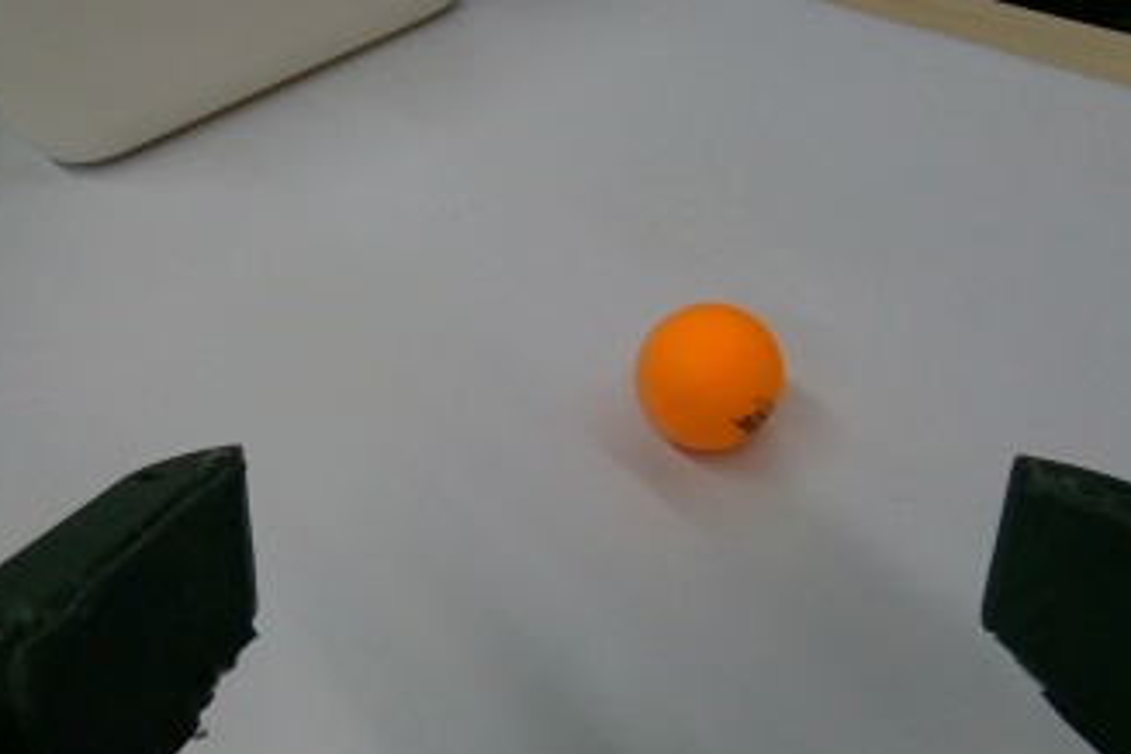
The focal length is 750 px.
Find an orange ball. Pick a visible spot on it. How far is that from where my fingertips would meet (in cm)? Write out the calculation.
Where the fingertips would meet: at (601, 458), depth: about 11.2 cm
Orange ball: at (710, 378), depth: about 19.5 cm
Forward = object depth - fingertip depth = 19.5 - 11.2 = 8.3 cm
Right of the fingertips: about 3.5 cm
Down from the fingertips: about -1.6 cm
Total distance = sqrt(forward^2 + right^2 + down^2) = sqrt(8.3^2 + 3.5^2 + (-1.6)^2) = 9.1 cm
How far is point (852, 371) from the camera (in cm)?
23.0
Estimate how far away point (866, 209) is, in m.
0.280
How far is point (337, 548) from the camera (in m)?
0.208
